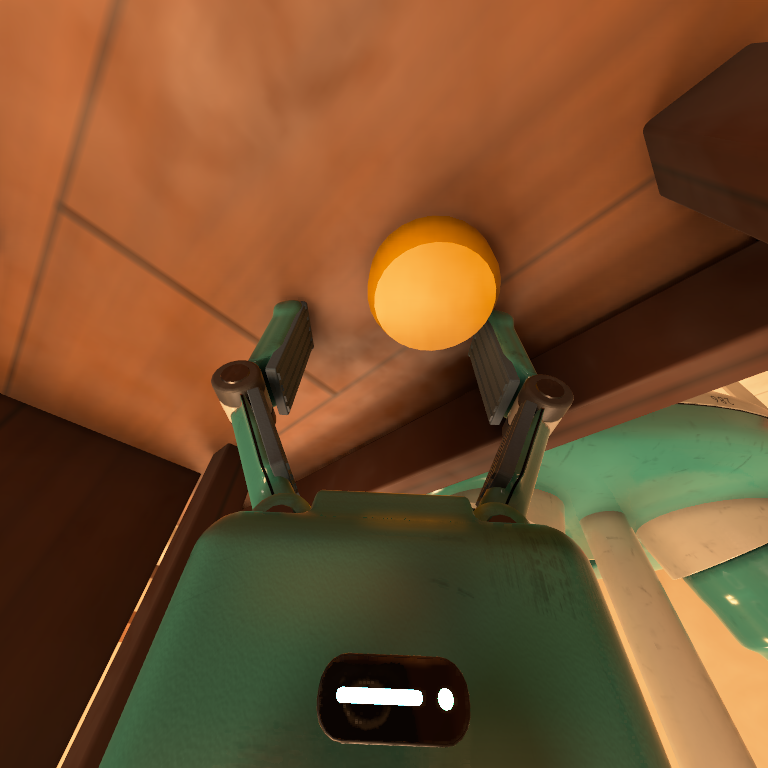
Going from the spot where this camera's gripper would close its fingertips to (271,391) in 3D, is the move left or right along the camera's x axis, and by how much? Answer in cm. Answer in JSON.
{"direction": "left", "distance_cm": 4.6}

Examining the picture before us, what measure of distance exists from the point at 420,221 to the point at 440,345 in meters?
0.046

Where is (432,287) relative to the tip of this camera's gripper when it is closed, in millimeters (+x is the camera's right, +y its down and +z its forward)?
(14, -15, -26)

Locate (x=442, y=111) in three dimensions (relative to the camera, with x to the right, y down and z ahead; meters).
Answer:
(0.017, -0.078, 0.088)

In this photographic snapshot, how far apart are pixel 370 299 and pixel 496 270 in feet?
0.150

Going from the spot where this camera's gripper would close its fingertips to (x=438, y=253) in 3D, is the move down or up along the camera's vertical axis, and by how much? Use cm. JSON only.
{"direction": "up", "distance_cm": 2.3}

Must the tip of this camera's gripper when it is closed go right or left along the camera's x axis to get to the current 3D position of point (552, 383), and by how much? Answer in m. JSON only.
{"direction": "right", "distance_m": 0.050}

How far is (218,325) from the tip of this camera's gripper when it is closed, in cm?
8.1

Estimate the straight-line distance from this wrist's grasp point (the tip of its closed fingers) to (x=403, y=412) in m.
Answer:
0.060

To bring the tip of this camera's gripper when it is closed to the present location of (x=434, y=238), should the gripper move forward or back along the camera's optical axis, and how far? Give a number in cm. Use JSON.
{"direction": "back", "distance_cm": 3.6}

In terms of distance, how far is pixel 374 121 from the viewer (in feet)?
0.296

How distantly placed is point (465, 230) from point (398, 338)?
0.147 ft

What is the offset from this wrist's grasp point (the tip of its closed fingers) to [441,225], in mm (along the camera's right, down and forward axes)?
(15, -32, -35)

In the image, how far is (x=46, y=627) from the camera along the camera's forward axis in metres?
0.155

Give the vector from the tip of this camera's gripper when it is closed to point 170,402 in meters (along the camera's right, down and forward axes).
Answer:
(-0.130, 0.030, 0.048)

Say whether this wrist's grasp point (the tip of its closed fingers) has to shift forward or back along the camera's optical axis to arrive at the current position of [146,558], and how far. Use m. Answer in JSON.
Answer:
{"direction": "forward", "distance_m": 0.060}

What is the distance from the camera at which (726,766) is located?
0.234 meters

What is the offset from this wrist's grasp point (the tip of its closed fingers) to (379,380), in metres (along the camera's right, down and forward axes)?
(-0.006, 0.018, 0.030)

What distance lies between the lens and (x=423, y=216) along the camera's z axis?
108mm

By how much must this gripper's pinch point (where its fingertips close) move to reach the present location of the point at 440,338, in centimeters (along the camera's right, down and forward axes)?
(1.9, 0.1, -1.0)
